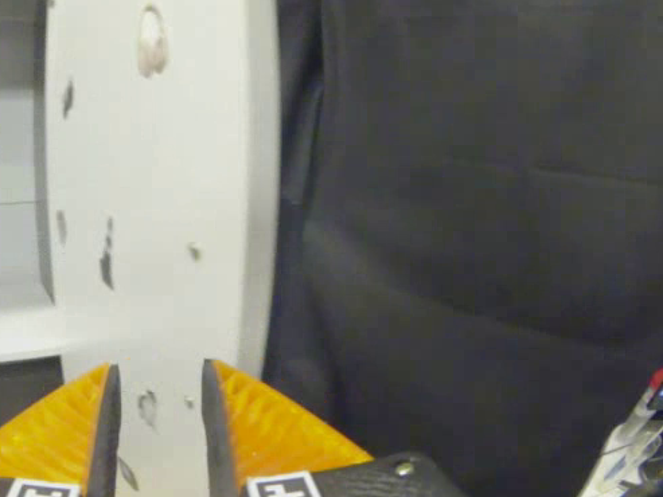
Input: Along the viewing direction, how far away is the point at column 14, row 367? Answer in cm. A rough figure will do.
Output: approx. 62 cm
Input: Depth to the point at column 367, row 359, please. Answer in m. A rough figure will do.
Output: approx. 1.21 m
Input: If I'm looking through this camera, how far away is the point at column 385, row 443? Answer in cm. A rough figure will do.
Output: approx. 119 cm
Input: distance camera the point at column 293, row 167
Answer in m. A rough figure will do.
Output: approx. 1.23 m
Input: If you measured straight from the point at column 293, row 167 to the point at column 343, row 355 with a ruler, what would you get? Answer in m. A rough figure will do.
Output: approx. 0.64 m
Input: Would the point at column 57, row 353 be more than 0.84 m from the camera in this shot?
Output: no
